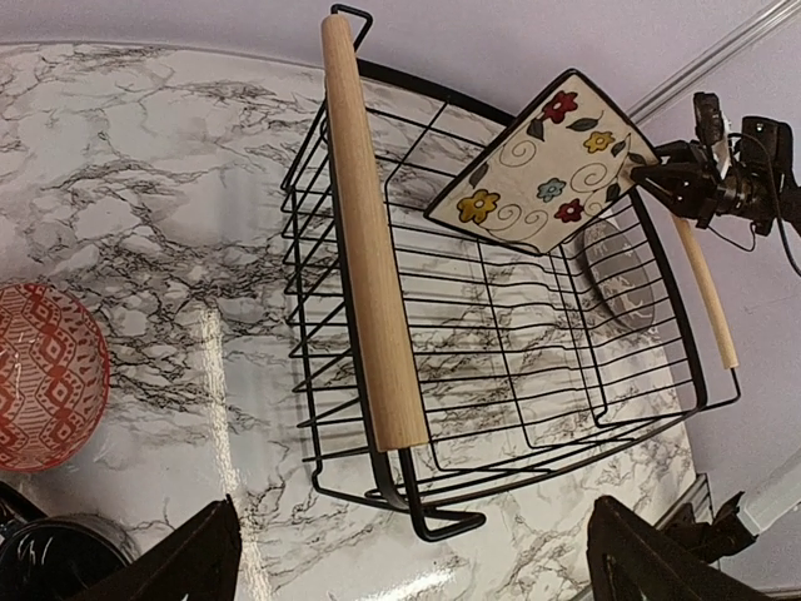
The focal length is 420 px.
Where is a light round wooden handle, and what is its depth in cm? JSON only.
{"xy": [388, 362], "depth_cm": 14.8}
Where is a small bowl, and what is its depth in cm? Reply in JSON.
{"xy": [54, 351], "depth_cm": 22.4}
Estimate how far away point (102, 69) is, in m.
0.320
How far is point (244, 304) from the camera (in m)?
0.330
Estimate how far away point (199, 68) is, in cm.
38.7
